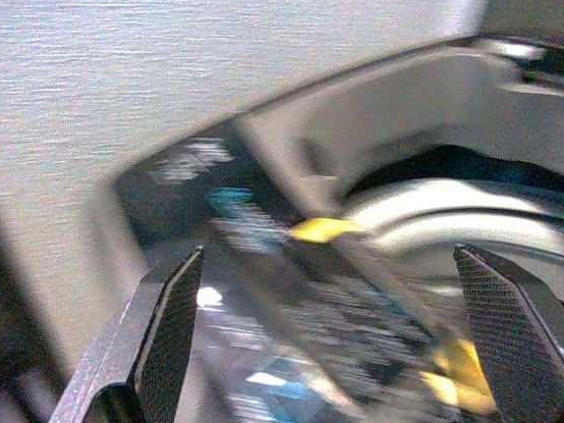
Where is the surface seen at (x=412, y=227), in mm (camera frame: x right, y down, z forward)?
(126, 15, 395)

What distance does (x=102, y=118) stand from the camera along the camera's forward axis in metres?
0.39

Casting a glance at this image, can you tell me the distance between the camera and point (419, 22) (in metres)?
0.55

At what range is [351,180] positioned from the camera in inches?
14.41

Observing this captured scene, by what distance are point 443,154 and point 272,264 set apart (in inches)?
12.07

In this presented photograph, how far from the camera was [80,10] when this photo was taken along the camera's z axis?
13.18 inches

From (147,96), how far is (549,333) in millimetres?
393

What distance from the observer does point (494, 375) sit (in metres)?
0.09

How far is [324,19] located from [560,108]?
0.27m

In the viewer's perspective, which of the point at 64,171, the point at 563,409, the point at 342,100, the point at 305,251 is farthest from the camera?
the point at 64,171

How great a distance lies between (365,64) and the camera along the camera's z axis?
32.0cm

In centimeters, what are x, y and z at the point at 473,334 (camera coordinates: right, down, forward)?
(4.8, 3.1, 10.3)

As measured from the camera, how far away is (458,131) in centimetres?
37.7

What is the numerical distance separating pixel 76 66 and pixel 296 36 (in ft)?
0.76

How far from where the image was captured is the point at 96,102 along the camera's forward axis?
0.38 meters

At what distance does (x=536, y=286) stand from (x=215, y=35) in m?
0.39

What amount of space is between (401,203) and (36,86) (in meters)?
0.34

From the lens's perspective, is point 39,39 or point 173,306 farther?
point 39,39

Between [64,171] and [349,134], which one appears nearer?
[349,134]

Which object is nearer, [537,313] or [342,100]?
[537,313]

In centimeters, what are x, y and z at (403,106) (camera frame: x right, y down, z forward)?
(10.5, -9.0, 35.1)

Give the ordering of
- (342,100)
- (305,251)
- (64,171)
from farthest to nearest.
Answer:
(64,171)
(342,100)
(305,251)

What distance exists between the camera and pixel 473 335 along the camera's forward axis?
0.339 ft
